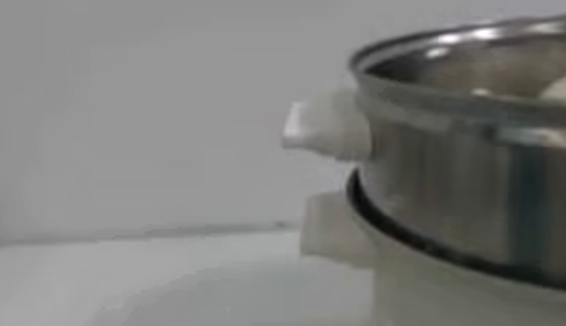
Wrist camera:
In camera coordinates, pixel (x=500, y=318) has a depth of 306 mm.
Of pixel (x=379, y=180) and pixel (x=171, y=117), the one farther from the camera is pixel (x=171, y=117).
The depth at pixel (x=68, y=257) is 731 mm.
